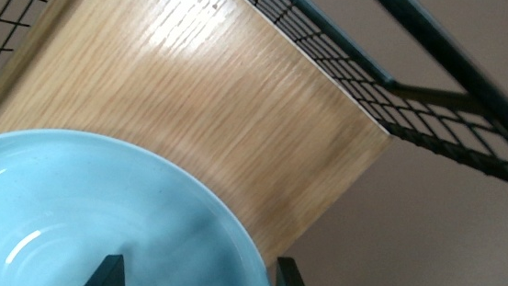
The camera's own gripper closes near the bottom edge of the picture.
The plate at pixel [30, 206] closer than 5.8 centimeters to the fingertips? Yes or no?
No
